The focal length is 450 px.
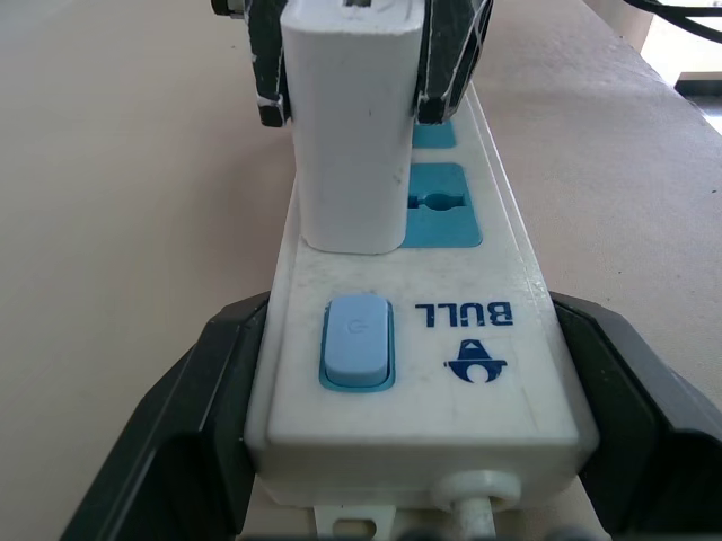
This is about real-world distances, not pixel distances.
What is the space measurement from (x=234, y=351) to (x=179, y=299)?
6.5 cm

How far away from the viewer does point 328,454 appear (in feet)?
0.239

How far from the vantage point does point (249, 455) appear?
7.3 cm

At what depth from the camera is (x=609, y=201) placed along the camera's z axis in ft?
0.531

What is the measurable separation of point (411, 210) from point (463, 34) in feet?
0.141

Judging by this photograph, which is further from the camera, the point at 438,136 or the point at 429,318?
the point at 438,136

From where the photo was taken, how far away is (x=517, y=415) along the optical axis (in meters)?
0.072

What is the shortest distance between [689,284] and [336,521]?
0.402 ft

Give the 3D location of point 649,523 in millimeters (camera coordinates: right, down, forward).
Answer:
(43, 38, 66)

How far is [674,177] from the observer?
0.565ft

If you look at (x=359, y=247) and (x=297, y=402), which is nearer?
(x=297, y=402)

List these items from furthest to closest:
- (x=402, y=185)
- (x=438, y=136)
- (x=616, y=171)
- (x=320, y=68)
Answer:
1. (x=616, y=171)
2. (x=438, y=136)
3. (x=402, y=185)
4. (x=320, y=68)

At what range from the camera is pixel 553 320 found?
8.6cm

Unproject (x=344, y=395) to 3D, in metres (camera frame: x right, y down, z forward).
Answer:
(-0.003, 0.021, 0.076)

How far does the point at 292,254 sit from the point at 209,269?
1.91 inches

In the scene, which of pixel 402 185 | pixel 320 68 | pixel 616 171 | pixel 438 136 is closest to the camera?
pixel 320 68

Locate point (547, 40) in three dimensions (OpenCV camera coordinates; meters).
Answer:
(0.115, -0.143, 0.271)

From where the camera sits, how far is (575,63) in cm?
24.8

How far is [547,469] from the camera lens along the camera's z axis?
7.4cm

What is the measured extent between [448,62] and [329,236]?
0.137ft

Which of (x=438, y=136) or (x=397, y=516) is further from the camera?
(x=438, y=136)

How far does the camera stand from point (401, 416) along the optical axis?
2.88 inches

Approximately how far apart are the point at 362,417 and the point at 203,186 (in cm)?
12.7
